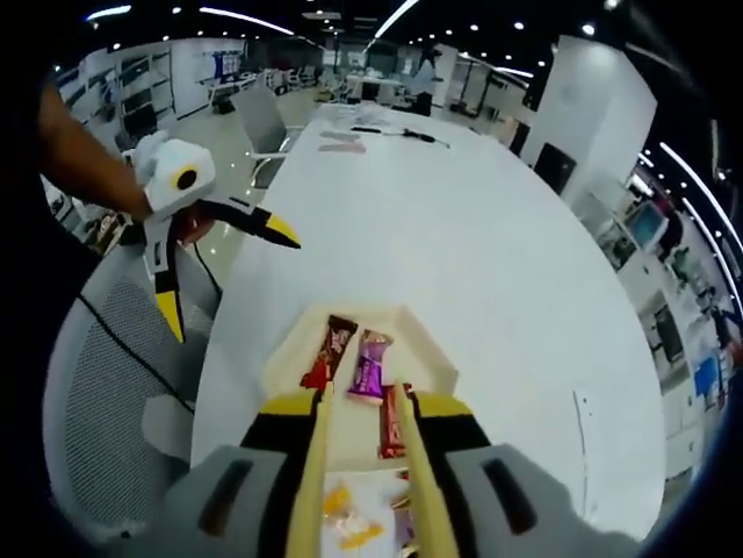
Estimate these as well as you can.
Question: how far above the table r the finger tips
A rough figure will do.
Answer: ~6 inches

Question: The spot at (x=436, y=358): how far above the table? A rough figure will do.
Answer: ~1 inch

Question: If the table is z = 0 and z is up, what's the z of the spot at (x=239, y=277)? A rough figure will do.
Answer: ~0 inches

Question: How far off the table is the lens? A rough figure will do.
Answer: ~11 inches

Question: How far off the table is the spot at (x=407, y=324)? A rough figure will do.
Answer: ~1 inch

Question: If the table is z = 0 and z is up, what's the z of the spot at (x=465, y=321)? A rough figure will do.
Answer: ~0 inches

